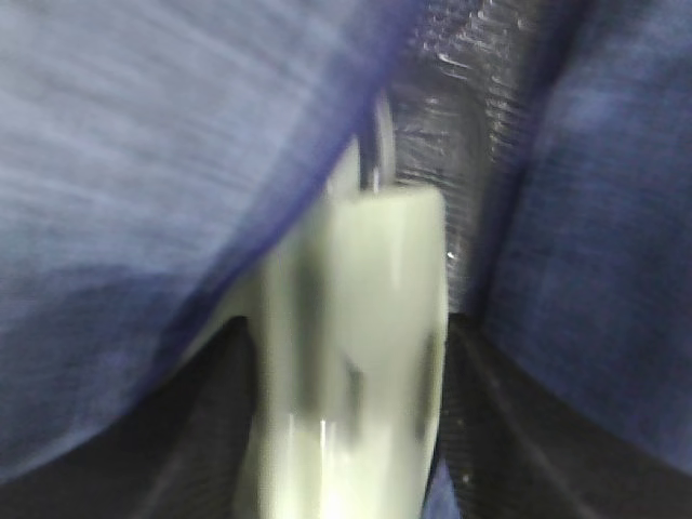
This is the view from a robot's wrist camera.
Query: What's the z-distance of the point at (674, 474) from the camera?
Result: That's 6.4 centimeters.
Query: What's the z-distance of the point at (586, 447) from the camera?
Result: That's 7.0 centimeters.
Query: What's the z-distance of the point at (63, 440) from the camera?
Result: That's 9.5 centimeters.
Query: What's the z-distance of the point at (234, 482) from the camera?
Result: That's 10.4 centimeters.
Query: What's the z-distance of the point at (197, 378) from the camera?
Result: That's 8.9 centimeters.
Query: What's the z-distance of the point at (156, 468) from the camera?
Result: That's 6.5 centimeters.
